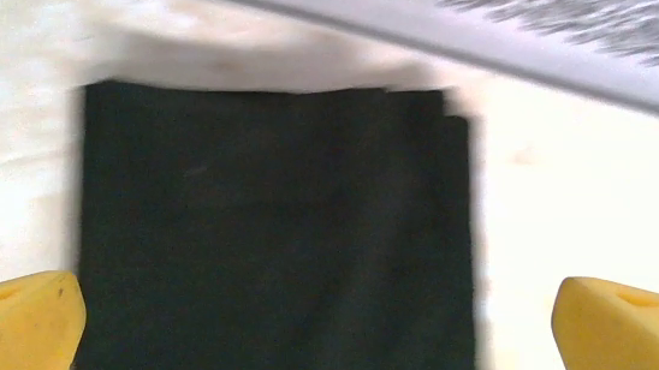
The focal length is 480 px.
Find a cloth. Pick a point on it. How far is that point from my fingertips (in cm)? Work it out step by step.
Where the fingertips would meet: pixel (318, 297), depth ≈ 9.4 cm
Cloth: pixel (275, 254), depth ≈ 25.8 cm
Ahead = object depth - fingertip depth = 25.8 - 9.4 = 16.4 cm
Right of the fingertips ≈ -2.2 cm
Down from the fingertips ≈ 3.6 cm
Distance = sqrt(ahead^2 + right^2 + down^2) = sqrt(16.4^2 + (-2.2)^2 + 3.6^2) = 16.9 cm
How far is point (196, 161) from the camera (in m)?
0.267
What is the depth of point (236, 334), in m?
0.242
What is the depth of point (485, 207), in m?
0.313
